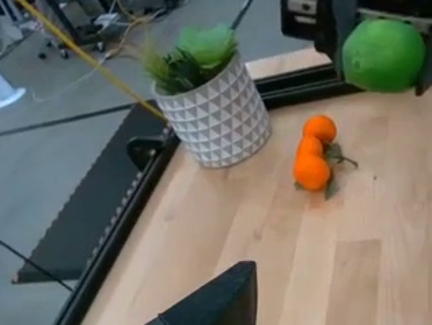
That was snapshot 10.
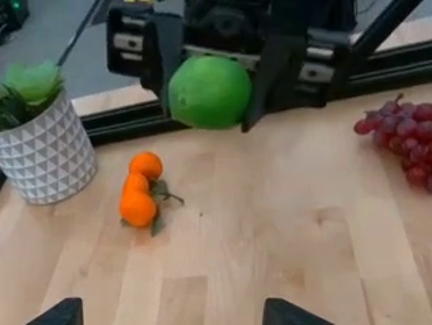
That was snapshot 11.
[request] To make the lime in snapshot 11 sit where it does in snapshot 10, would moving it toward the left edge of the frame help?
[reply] No
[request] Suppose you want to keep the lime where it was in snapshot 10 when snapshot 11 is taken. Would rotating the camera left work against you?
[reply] No
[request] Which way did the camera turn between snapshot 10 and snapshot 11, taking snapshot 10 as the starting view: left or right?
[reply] Right
